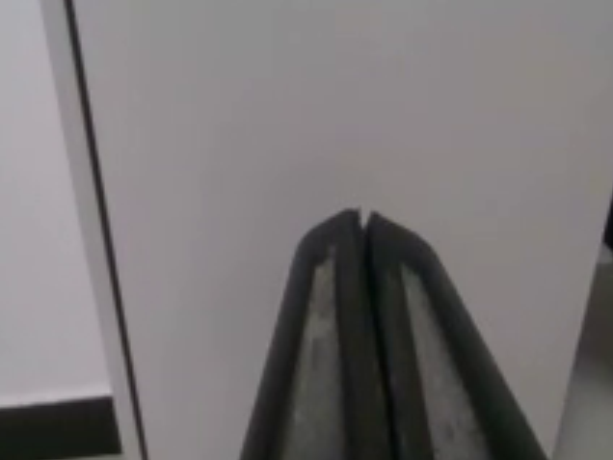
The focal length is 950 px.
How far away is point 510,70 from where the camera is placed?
365 mm

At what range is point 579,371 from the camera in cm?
68.7

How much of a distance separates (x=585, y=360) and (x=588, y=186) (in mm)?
324

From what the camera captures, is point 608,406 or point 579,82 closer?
point 579,82

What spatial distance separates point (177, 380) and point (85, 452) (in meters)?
0.381

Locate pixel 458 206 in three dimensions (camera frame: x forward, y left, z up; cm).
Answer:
(39.6, -6.2, 0.9)

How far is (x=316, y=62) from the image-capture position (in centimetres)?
34.5

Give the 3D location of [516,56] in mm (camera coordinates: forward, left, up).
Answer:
(361, -78, 64)

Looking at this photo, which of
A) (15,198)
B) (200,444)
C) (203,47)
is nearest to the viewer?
(203,47)

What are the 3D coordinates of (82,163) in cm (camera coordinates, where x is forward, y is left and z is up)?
(34.5, 8.2, 2.4)

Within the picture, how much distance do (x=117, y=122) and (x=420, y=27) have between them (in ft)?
0.373

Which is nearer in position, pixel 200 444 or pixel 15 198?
pixel 200 444

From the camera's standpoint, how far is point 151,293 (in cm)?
38.6

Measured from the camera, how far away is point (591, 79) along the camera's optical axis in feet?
1.225

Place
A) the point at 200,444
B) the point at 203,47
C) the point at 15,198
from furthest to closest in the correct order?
the point at 15,198
the point at 200,444
the point at 203,47

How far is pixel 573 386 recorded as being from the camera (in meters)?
0.675

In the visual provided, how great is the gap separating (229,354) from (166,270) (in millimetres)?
56

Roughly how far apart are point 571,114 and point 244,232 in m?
0.138

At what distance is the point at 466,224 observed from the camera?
402 millimetres

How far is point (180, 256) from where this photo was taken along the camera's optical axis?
0.380 metres

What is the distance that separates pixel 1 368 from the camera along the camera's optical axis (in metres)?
0.712

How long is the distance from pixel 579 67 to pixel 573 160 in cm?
4.2

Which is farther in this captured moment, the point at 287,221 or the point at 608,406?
the point at 608,406
